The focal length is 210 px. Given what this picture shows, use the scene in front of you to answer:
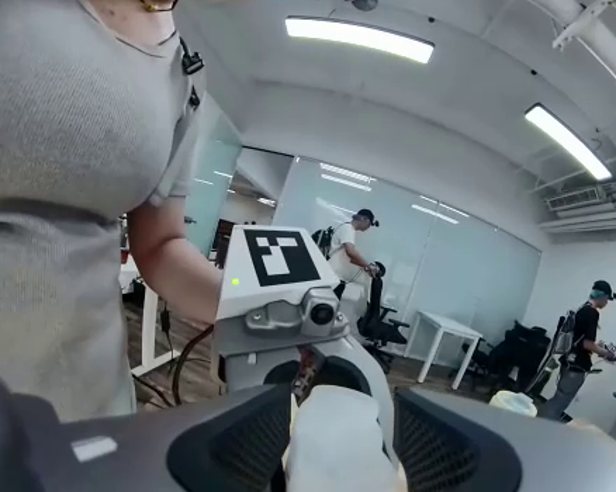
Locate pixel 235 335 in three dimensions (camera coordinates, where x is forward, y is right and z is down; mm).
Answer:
(131, -50, 57)

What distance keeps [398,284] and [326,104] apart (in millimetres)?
2936

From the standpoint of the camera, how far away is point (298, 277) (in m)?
0.155

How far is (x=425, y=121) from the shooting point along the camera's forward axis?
280.6 centimetres

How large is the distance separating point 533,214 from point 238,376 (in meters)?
4.446

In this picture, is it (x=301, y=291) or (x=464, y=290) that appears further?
(x=464, y=290)

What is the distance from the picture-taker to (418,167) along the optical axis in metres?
2.807

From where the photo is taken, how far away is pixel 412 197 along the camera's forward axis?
2.839 metres

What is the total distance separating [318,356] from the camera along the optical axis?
143 millimetres

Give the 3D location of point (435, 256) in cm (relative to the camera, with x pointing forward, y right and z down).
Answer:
(272.1, 181.9, 10.5)

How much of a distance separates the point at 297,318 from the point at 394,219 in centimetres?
301.9

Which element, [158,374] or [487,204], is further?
[487,204]

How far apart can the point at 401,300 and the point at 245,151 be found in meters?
3.356

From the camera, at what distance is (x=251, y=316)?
0.137 m

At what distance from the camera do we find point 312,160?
3.125 meters

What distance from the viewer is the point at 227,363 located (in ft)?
0.399

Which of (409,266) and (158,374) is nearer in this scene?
(158,374)

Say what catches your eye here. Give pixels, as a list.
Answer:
- container [334,471]
